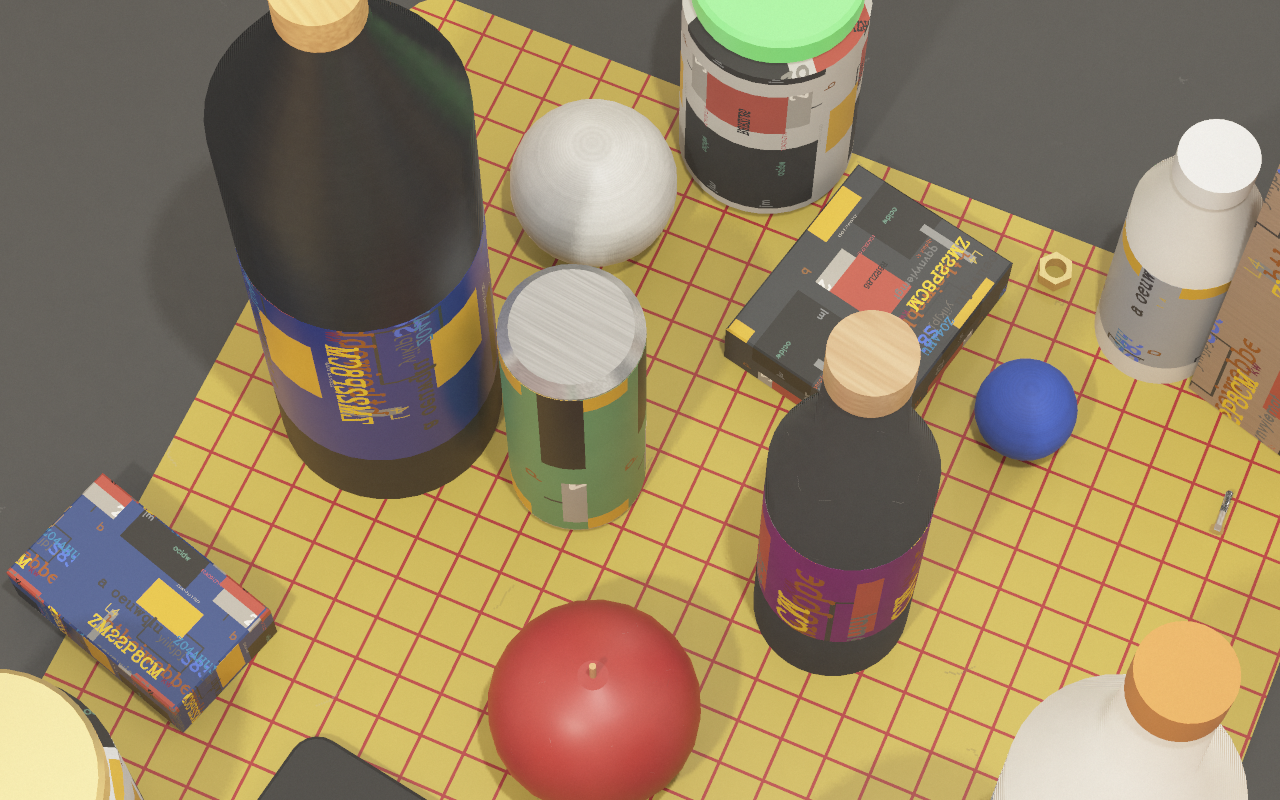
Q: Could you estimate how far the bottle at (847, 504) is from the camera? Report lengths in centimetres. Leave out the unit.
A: 101.5
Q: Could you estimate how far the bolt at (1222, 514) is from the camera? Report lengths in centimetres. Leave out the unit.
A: 117.9
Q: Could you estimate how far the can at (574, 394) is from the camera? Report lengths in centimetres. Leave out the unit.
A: 106.0
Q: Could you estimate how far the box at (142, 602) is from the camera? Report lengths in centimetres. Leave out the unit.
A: 114.0
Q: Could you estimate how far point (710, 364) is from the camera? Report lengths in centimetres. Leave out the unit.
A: 120.9
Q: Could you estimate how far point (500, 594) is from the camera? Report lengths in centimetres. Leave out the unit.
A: 117.0
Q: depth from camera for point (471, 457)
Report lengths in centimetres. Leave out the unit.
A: 118.5
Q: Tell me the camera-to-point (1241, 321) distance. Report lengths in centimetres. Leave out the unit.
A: 113.3
